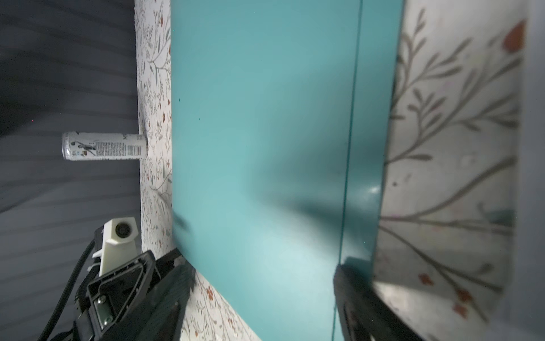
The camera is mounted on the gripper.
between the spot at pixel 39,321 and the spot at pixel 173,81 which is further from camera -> I think the spot at pixel 39,321.
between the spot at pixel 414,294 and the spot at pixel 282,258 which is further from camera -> I think the spot at pixel 282,258.
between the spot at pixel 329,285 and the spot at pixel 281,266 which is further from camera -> I think the spot at pixel 281,266.
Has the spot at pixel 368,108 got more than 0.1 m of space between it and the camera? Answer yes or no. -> no
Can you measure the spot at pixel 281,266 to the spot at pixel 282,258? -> Best guess: 0.006 m.
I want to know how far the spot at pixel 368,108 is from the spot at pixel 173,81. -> I'd say 0.264 m.
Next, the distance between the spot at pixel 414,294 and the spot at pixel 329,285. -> It's about 0.038 m.
